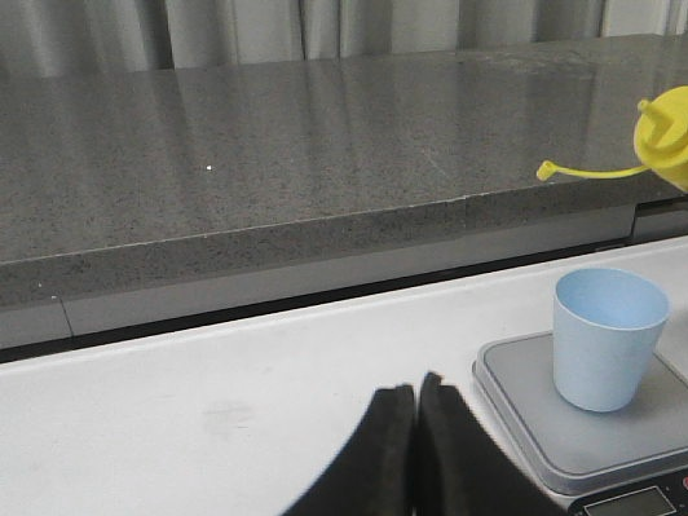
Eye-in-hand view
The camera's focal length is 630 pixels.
**Question:** If the image were mistakenly rotated a full 360 degrees, which side of centre would the scale at x=651, y=472 land on, left or right?
**Answer:** right

**Question:** After a pan to centre the scale at x=651, y=472 that goes twice as far as needed, on which side of centre does the scale at x=651, y=472 end up, left or right?
**Answer:** left

